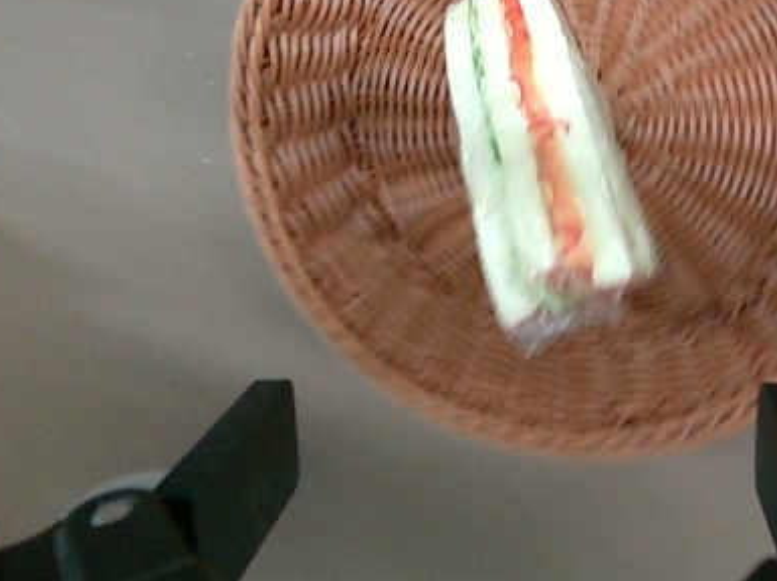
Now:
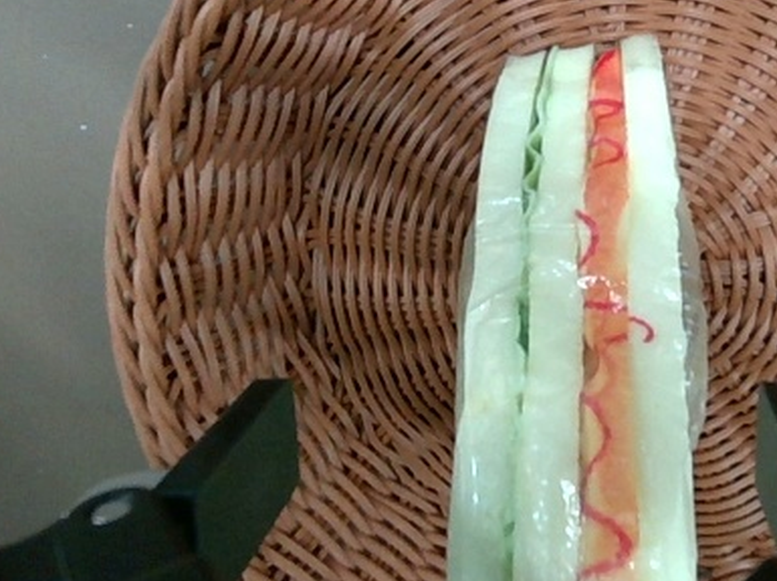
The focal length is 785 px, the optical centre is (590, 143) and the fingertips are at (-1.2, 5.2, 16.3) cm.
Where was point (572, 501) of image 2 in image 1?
[545, 225]
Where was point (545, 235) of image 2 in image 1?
[495, 97]
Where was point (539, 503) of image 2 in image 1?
[527, 233]
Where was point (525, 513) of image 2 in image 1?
[521, 241]
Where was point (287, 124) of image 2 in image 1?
[329, 104]
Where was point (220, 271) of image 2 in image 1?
[323, 210]
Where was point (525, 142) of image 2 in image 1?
[470, 52]
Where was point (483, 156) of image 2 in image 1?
[448, 71]
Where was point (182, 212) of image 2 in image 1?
[286, 177]
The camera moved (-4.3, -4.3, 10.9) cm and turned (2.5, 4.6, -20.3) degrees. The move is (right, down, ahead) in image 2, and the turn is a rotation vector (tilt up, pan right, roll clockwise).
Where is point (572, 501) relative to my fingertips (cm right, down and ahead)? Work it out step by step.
Same point in image 1: (545, 225)
Lens distortion: small
With the camera's turn undone = (545, 225) rotated by (-2.5, -4.6, 20.3) degrees = (450, 228)
Shift in y = 228 - 501 = -273 px
Pixels from centre = 228 - 143 = 85 px
Depth = (focal length × move down - pixels from centre × move ahead) / shift = (785 × (-4.3) - 85 × 10.9) / (-273) = (-3375.5 - 926.5) / (-273) = -4302 / (-273) = 15.8 cm
Right of the camera = (x - centre x) × depth / focal length = (572 - 590) × 15.8 / 785 = -0.4 cm
Down from the camera = (y - centre y) × depth / focal length = (501 - 143) × 15.8 / 785 = 7.2 cm
Offset = (right, down, depth) - fingertips = (-0.4, 7.2, 15.8) - (-1.2, 5.2, 16.3) = (0.8, 2.0, -0.5) cm
Is that point where the fingertips would close? no
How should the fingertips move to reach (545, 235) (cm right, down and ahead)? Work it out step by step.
Same point in image 1: (495, 97)
Lens distortion: small
With the camera's turn undone = (495, 97) rotated by (-2.5, -4.6, 20.3) degrees = (448, 89)
Shift in y = 89 - 235 = -146 px
Pixels from centre = 89 - 143 = -54 px
Depth = (focal length × move down - pixels from centre × move ahead) / shift = (785 × (-4.3) - (-54) × 10.9) / (-146) = (-3375.5 - (-588.6)) / (-146) = -2786.9 / (-146) = 19.1 cm
Right of the camera = (x - centre x) × depth / focal length = (545 - 590) × 19.1 / 785 = -1.1 cm
Down from the camera = (y - centre y) × depth / focal length = (235 - 143) × 19.1 / 785 = 2.2 cm
Offset = (right, down, depth) - fingertips = (-1.1, 2.2, 19.1) - (-1.2, 5.2, 16.3) = (0.1, -3.0, 2.8) cm
Is that point where the fingertips would close? no
